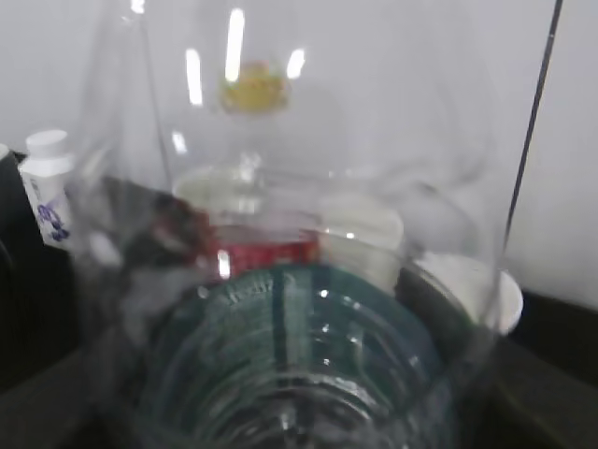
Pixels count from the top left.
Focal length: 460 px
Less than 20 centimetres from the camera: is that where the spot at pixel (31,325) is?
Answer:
No.
